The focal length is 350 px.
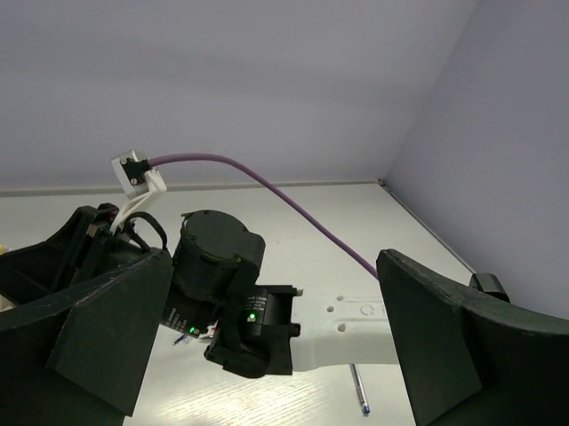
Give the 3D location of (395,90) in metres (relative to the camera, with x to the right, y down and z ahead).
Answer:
(0.283, -0.333, 0.906)

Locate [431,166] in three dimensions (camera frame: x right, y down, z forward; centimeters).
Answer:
(41.0, -14.7, 98.2)

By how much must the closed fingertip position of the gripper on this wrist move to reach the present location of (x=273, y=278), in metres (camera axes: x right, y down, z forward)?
(-0.019, 0.094, 0.486)

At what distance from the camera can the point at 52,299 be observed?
9.1 centimetres

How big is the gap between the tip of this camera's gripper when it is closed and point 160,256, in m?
0.046

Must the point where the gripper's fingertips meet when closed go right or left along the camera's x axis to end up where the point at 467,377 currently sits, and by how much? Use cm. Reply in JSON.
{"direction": "right", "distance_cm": 4.7}

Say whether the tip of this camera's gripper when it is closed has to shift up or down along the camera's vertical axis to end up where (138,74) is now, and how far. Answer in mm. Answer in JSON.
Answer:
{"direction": "up", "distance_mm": 272}

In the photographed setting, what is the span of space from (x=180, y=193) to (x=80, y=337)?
695 millimetres

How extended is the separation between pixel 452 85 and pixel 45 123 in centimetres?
92.9

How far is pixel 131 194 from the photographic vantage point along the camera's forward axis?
29.8 centimetres

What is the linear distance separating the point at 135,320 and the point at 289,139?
781 millimetres

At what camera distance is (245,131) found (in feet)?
2.595

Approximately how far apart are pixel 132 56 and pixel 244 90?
21.9 cm

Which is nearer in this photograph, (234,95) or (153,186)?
(153,186)

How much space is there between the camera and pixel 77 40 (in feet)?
1.782

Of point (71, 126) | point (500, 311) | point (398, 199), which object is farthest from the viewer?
point (398, 199)

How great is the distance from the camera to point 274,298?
32.7cm

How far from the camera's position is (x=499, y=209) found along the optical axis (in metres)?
0.832

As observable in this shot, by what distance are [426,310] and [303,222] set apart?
69.7 centimetres

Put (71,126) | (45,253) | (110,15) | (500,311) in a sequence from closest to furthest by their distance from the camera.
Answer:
1. (500,311)
2. (45,253)
3. (110,15)
4. (71,126)

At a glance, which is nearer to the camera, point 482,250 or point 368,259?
point 368,259

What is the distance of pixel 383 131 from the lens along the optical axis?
99.0cm

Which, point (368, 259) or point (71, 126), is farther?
point (368, 259)

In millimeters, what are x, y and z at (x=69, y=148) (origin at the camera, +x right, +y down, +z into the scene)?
(-407, -130, 645)

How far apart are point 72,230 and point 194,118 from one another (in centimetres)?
48.7

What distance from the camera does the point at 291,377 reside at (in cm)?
49.6

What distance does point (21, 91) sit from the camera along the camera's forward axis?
1.818 feet
